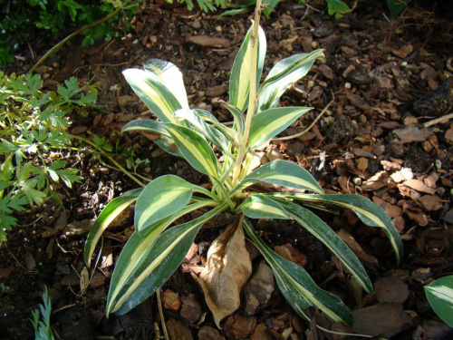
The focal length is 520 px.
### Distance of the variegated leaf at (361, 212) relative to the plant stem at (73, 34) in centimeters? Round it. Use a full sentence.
The straight-line distance between the plant stem at (73, 34) and the variegated leaf at (361, 212) is 31 cm.

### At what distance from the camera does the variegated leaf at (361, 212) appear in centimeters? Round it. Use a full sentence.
Looking through the camera, the variegated leaf at (361, 212) is about 39 cm away.

